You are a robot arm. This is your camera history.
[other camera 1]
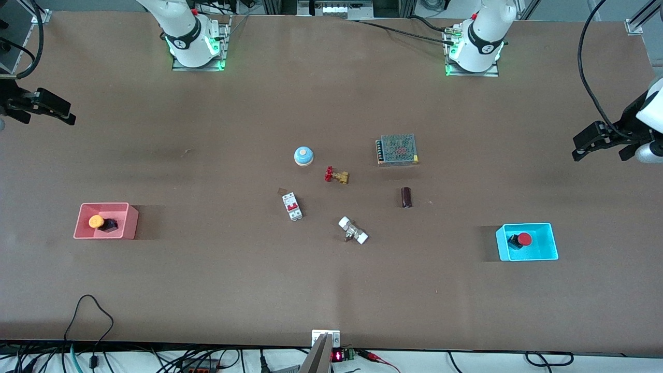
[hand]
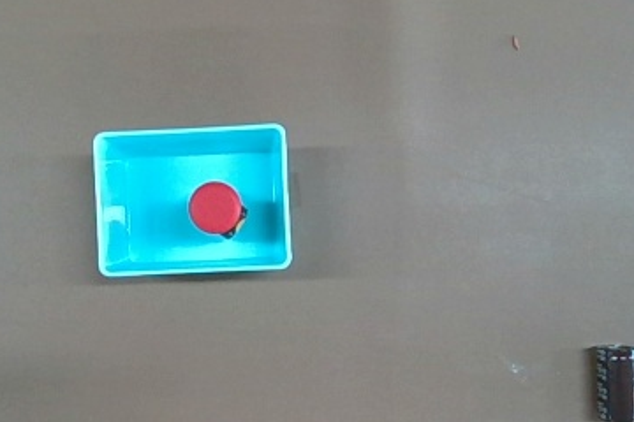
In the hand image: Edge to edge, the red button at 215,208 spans 4.0 cm.
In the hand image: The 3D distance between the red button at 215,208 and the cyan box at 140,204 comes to 10.5 cm.
